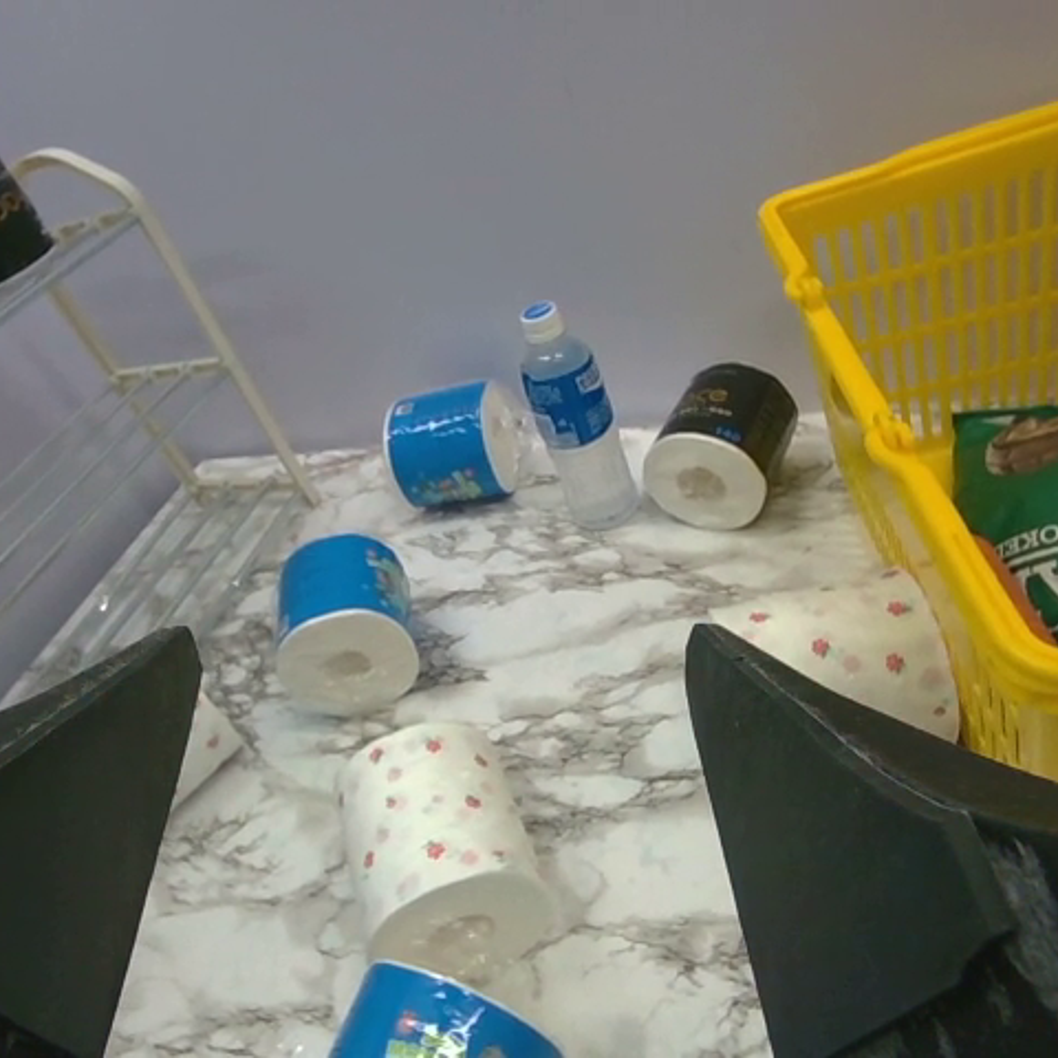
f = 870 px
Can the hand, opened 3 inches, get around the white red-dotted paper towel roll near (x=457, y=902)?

no

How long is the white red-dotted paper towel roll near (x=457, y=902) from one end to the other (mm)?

close to 146 millimetres

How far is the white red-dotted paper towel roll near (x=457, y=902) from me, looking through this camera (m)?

Its depth is about 0.463 metres.

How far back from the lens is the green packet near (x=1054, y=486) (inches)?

Roughly 21.2 inches.

